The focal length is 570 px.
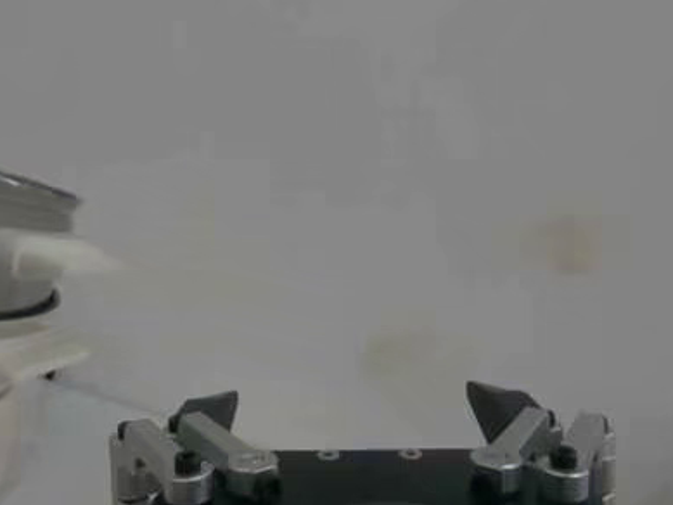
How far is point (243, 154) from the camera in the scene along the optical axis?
64.5 centimetres

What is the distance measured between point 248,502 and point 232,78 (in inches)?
22.85

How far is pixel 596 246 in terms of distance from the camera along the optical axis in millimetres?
626

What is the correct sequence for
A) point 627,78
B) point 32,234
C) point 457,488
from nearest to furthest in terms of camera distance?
point 457,488 < point 32,234 < point 627,78

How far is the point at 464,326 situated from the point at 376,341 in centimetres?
9.9

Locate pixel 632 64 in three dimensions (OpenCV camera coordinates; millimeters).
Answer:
(322, -204, 625)

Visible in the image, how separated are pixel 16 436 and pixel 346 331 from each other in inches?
13.43

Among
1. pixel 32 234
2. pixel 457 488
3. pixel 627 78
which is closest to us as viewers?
pixel 457 488

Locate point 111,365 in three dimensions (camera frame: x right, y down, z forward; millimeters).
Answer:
(-254, 128, 636)

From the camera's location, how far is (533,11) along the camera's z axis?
2.059 feet

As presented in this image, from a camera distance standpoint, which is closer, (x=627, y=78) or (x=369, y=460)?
(x=369, y=460)

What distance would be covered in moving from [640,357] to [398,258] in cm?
28.8

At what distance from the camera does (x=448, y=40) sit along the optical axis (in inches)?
24.80

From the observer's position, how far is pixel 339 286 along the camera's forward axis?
0.631 meters

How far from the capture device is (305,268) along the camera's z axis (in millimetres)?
633

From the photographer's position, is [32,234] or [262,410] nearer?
[32,234]

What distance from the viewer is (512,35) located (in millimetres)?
628

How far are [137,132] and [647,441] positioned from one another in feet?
2.203

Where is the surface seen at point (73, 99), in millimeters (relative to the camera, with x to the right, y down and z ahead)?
(-307, -178, 662)

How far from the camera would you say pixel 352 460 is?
0.163 m

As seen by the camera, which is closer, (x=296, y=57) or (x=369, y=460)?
(x=369, y=460)

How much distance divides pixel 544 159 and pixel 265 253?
0.322 m

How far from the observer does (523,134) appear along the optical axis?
627 mm
